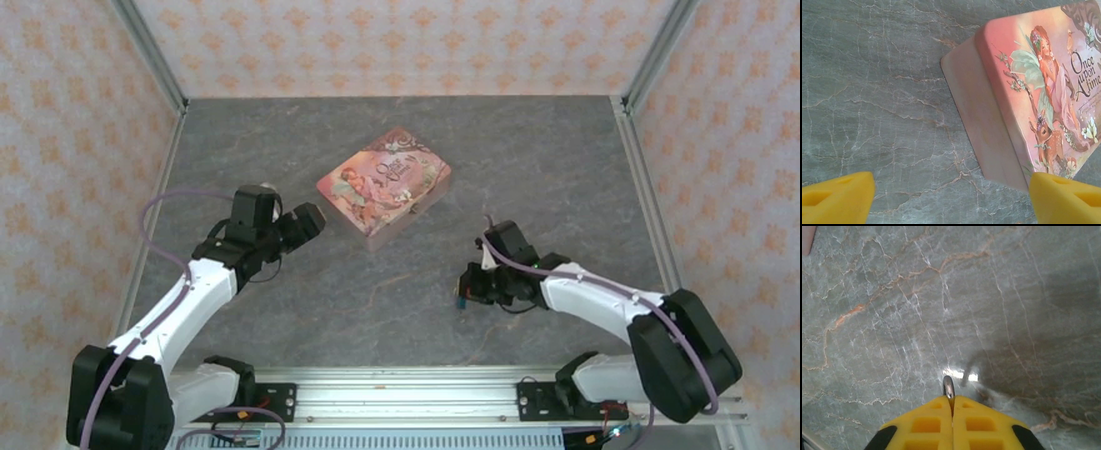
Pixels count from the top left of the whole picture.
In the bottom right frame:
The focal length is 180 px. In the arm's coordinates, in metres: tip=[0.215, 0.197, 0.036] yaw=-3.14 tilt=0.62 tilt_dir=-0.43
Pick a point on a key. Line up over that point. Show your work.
Key: at (948, 387)
Going straight down, the gripper lands at: (973, 388)
Offset right in the picture ≈ -0.006 m
Offset up in the picture ≈ 0.007 m
Picture right, in the arm's axes = (cos(yaw), sin(yaw)) = (cos(-3.14), sin(-3.14)) = (-1.000, -0.002)
Picture up, in the arm's axes = (-sin(yaw), cos(yaw)) = (0.002, -1.000)
Move = offset right · picture right + offset up · picture up = -0.006 · (-1.000, -0.002) + 0.007 · (0.002, -1.000) = (0.006, -0.007) m
Goal = tip + move = (0.215, 0.197) + (0.006, -0.007) = (0.221, 0.190) m
Distance to move = √(0.006² + (-0.007)²) = 0.009 m
Already lined up (within 0.02 m)? 0.009 < 0.02, so yes
